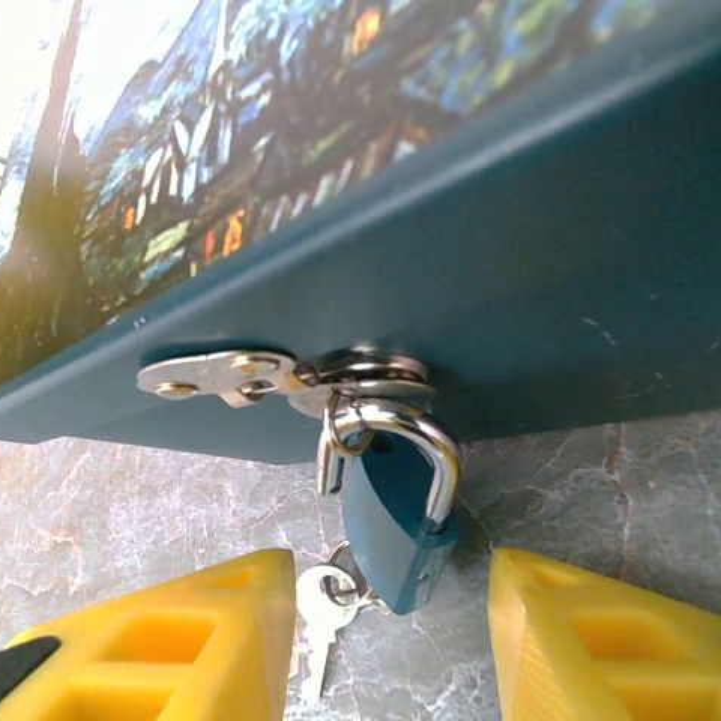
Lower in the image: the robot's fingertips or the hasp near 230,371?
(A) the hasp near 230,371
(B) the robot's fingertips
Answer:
B
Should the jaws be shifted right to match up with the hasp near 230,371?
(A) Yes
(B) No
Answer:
B
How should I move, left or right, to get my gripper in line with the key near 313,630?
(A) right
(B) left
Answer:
B
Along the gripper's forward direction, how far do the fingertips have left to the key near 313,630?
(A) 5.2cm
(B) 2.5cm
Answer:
B
